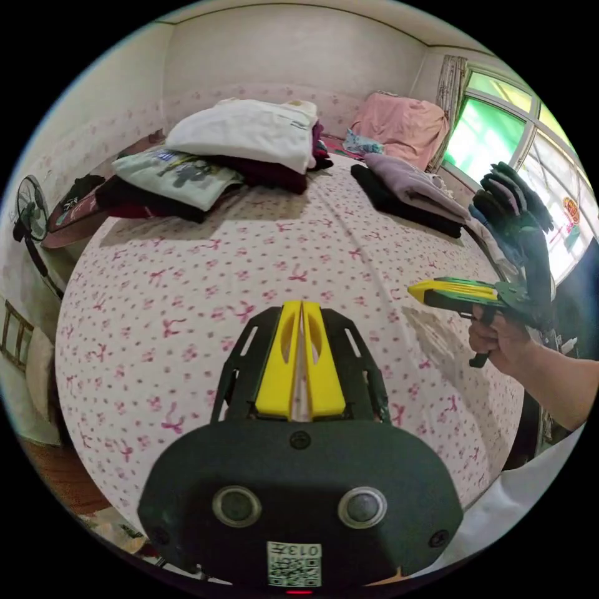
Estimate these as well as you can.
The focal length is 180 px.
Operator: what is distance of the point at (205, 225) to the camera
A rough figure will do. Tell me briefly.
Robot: About 10 inches from the camera.
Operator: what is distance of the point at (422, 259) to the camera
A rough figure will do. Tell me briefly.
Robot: About 12 inches from the camera.
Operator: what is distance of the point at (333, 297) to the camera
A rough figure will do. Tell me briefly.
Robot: About 9 inches from the camera.
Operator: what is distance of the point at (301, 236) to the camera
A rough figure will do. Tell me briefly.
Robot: About 11 inches from the camera.
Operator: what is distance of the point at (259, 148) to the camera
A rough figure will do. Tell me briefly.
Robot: About 8 inches from the camera.
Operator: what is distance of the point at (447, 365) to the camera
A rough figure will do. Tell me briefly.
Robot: About 7 inches from the camera.
